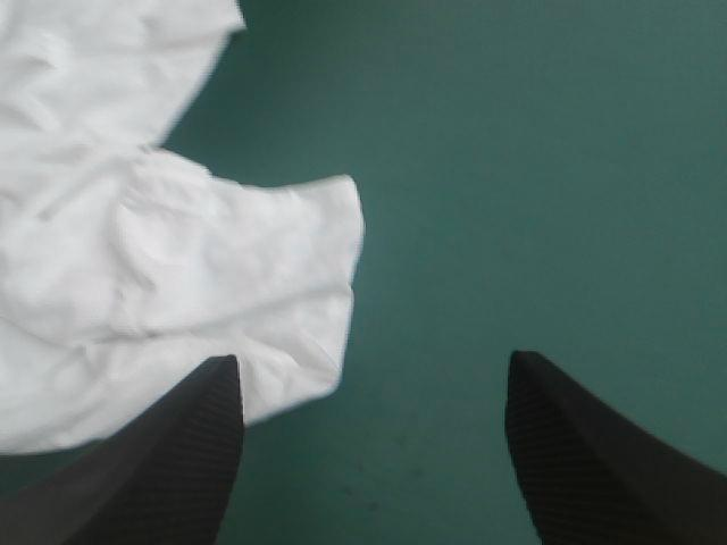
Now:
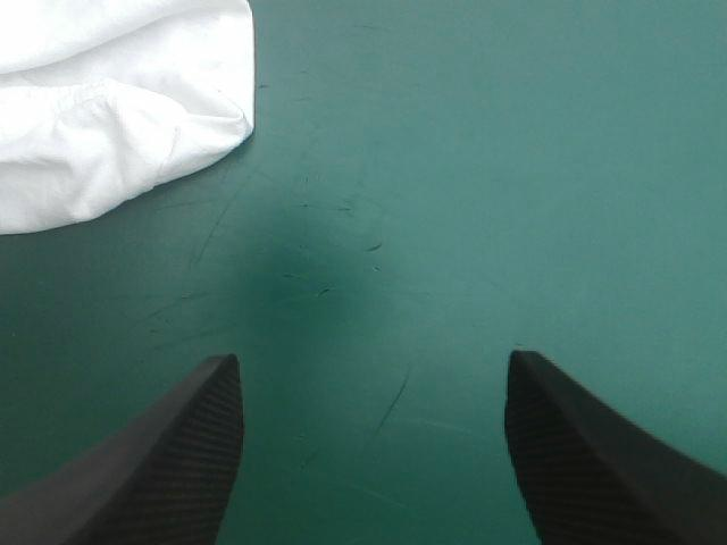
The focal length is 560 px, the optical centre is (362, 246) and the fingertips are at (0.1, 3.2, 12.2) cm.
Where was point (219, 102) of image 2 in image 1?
[322, 359]
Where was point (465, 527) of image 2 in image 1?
out of view
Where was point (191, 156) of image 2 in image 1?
[297, 399]
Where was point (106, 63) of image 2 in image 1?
[247, 325]
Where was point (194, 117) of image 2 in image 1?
[303, 370]
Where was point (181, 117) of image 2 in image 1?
[294, 369]
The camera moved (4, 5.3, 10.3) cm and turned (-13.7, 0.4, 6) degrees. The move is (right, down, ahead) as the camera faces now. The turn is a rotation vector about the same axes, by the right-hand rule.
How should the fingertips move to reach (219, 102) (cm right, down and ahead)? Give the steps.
Match in image 1: (322, 359)
Lens distortion: small
Without the rotation = (322, 359) rotated by (13.7, -0.4, -6) degrees = (324, 228)
Shift in y = 228 − 102 = 126 px
Pixels from centre = 228 − 246 = -18 px
Depth = (focal length × move down − pixels from centre × move ahead) / shift = (560 × 5.3 − (-18) × 10.3) / 126 = (2968 − (-185.4)) / 126 = 3153.4 / 126 = 25.0 cm
Right of the camera = (x − centre x) × depth / focal length = (219 − 362) × 25.0 / 560 = -6.4 cm
Down from the camera = (y − centre y) × depth / focal length = (102 − 246) × 25.0 / 560 = -6.4 cm
From the fingertips = (right, down, depth) − fingertips = (-6.4, -6.4, 25.0) − (0.1, 3.2, 12.2) = (-6.5, -9.6, 12.8) cm
Between the fingers? no
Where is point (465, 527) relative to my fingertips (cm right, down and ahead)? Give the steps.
Match in image 1: out of view, so can't triangulate
Depth by eye ≈ 28.3 cm
Right of the camera = (x − centre x) × depth / focal length = (465 − 362) × 28.3 / 560 = 5.2 cm
Down from the camera = (y − centre y) × depth / focal length = (527 − 246) × 28.3 / 560 = 14.2 cm
From the fingertips = (right, down, depth) − fingertips = (5.2, 14.2, 28.3) − (0.1, 3.2, 12.2) = (5.1, 11.0, 16.1) cm
Between the fingers? no
